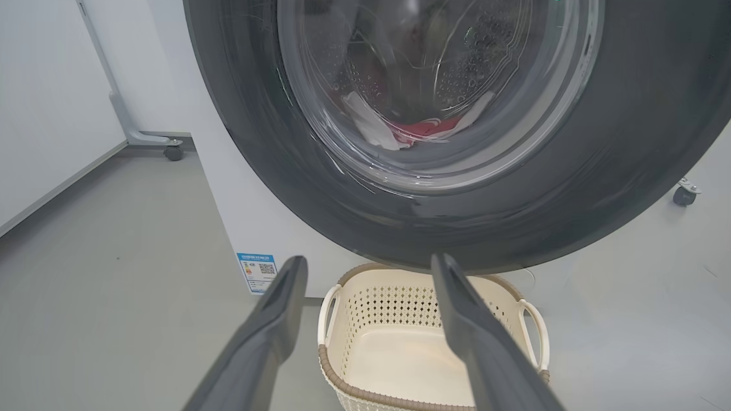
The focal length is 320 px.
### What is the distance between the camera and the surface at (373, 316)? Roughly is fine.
I'd estimate 50 centimetres.

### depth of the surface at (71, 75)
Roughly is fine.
Roughly 70 centimetres from the viewpoint.

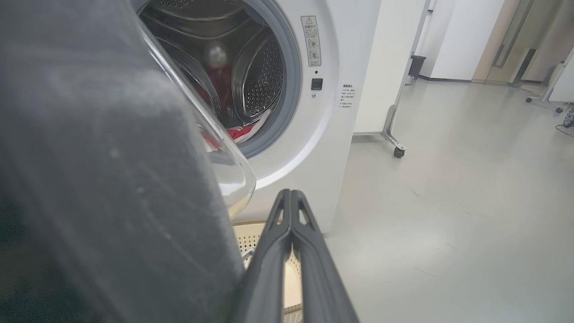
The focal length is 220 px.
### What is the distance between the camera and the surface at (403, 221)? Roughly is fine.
I'd estimate 69 centimetres.

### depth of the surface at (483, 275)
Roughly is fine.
Roughly 55 centimetres from the viewpoint.

